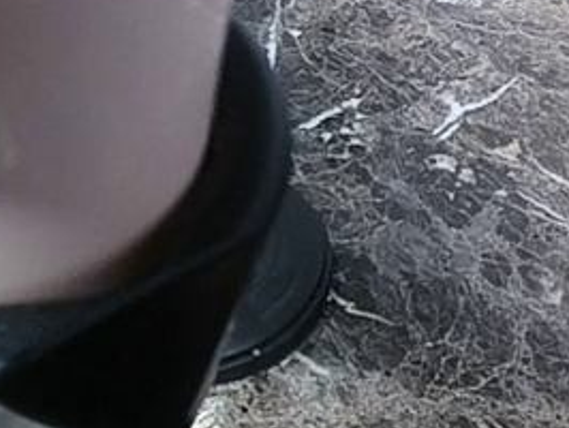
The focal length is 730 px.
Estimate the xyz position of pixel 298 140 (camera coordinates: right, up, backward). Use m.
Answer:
(0.007, 0.039, -0.388)

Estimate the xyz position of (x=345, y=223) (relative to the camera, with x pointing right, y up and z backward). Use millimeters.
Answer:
(29, -5, -347)

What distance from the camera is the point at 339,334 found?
307 mm

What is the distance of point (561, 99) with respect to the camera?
388mm

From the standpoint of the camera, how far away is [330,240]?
340 millimetres

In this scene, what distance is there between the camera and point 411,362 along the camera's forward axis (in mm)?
294

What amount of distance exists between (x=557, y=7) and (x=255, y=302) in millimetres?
293

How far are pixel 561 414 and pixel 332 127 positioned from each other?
19.4 centimetres

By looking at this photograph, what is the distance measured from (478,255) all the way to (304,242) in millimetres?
79

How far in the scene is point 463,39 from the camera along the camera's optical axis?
432 millimetres

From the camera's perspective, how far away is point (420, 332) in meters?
0.303

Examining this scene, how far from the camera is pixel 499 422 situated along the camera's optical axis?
0.272 meters

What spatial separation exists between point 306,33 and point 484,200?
0.564 ft

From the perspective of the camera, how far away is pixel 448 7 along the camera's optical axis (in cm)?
45.6

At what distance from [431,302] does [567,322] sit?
61 mm

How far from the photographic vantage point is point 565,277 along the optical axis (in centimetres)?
31.2

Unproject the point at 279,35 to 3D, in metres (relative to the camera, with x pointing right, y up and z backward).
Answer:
(-0.003, 0.112, -0.454)
